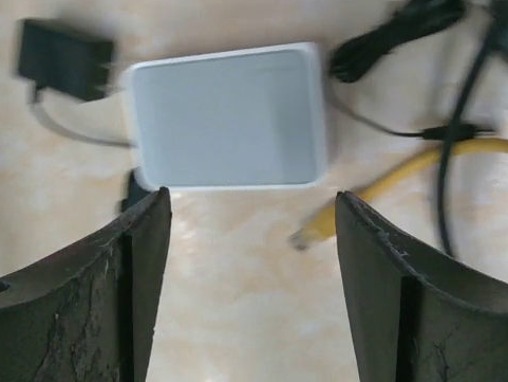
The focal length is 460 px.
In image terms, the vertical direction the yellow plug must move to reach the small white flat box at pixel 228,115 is up.
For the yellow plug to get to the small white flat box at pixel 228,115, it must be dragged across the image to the left.
